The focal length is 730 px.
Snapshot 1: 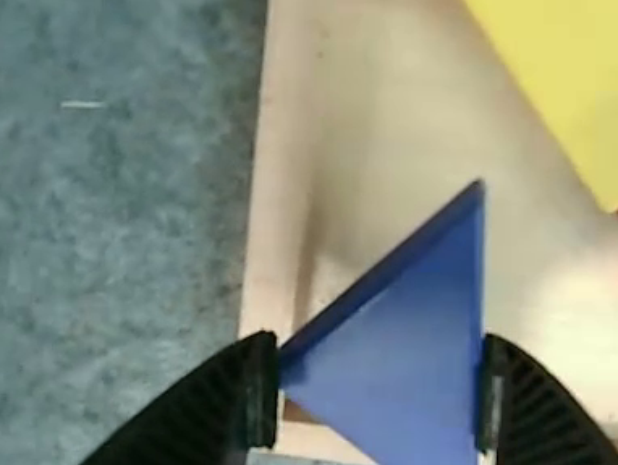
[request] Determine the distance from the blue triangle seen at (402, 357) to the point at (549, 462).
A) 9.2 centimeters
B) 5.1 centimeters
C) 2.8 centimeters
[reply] C
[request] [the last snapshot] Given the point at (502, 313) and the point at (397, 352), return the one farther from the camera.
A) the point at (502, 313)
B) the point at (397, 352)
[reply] A
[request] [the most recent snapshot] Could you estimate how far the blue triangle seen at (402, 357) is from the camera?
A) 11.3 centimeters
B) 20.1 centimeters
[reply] A
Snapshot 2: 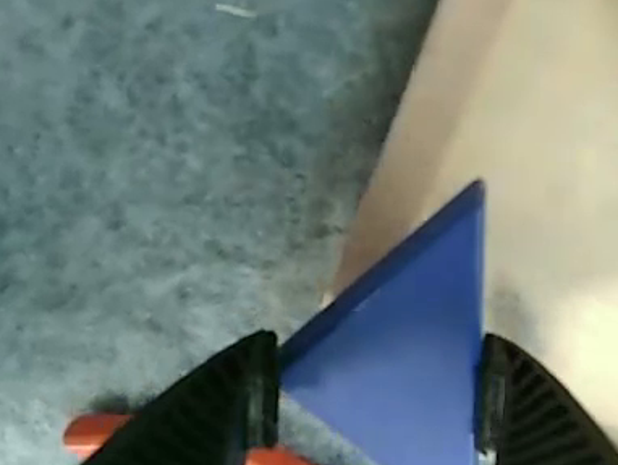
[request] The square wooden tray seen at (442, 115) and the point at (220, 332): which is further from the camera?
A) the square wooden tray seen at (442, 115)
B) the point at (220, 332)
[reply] B
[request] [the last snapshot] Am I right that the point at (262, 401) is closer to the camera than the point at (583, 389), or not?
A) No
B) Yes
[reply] B
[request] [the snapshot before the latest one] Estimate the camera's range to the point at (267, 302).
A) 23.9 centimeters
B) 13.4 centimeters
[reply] B
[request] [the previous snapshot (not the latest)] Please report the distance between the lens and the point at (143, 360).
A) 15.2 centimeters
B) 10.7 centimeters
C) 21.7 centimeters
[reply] A
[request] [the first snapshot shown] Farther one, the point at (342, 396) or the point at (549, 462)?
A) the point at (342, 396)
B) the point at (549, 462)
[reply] A
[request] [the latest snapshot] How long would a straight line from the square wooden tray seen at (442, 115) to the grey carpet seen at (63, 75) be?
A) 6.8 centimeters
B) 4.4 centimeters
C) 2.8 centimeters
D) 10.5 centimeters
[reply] A
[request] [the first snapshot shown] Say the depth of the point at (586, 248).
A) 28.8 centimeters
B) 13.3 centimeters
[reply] B
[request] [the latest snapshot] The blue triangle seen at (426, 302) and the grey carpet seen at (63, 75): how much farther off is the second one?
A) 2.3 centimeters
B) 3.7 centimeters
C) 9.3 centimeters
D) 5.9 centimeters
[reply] A
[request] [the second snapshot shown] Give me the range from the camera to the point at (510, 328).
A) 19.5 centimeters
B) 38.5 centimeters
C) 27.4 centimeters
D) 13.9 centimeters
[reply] D
